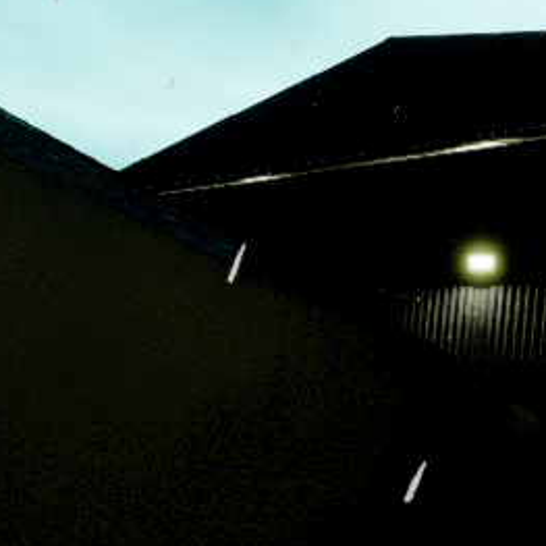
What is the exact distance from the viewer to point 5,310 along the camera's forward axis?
361cm

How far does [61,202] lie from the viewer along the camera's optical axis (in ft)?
12.9

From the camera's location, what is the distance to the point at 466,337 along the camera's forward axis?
491 inches

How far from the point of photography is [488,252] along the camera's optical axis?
12.6 meters

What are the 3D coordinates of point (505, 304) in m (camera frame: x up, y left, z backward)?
(-0.67, -4.33, -12.16)

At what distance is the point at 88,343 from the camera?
399 cm

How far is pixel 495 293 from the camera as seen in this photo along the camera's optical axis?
12332mm

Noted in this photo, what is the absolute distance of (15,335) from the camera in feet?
11.9

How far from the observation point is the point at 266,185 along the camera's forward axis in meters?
16.5

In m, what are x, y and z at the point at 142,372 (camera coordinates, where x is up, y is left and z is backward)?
(-0.68, 0.84, -4.29)

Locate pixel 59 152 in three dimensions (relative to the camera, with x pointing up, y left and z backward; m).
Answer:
(0.63, 1.19, -4.00)

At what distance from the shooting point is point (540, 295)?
38.7 ft
